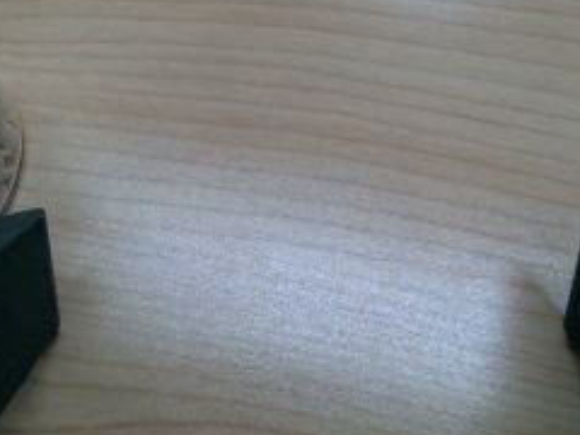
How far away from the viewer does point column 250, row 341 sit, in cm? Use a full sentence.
The distance from the camera to point column 250, row 341 is 9.7 cm.
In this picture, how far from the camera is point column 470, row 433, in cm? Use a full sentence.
Along the camera's viewing axis, point column 470, row 433 is 9.2 cm out.
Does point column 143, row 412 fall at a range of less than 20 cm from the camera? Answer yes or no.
yes
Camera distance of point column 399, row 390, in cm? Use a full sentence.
Point column 399, row 390 is at a depth of 9.5 cm.
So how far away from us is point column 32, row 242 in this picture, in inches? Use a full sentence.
Seen from the camera, point column 32, row 242 lies at a depth of 3.0 in.
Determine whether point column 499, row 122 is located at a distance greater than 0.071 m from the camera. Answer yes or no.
yes
